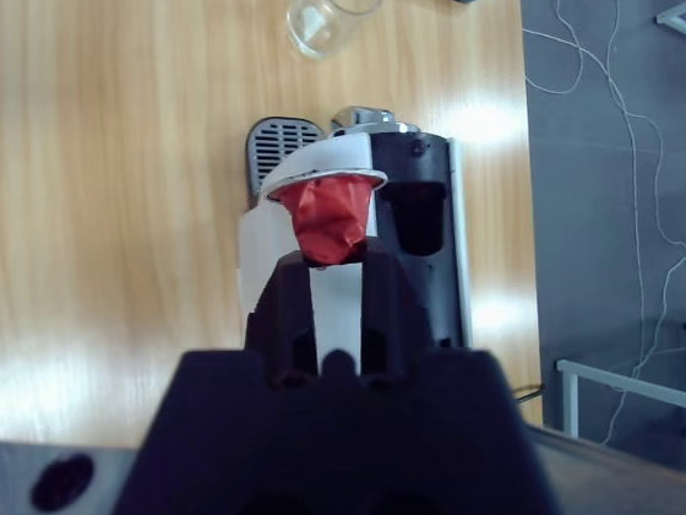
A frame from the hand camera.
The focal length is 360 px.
(1) Guess how far the capsule at (328, 215) is from the lens.
a. 0.2 metres
b. 0.1 metres
Solution: b. 0.1 metres
(2) camera to point (621, 427) distance pls
a. 3.8 metres
b. 1.0 metres
c. 1.9 metres
d. 0.5 metres
Solution: c. 1.9 metres
(3) What's the depth of point (556, 378) in this frame?
a. 7.9 metres
b. 1.7 metres
c. 0.8 metres
d. 3.7 metres
Solution: b. 1.7 metres
(4) What's the range from the camera to point (385, 33)?
a. 0.2 metres
b. 0.4 metres
c. 0.8 metres
d. 1.5 metres
Solution: b. 0.4 metres
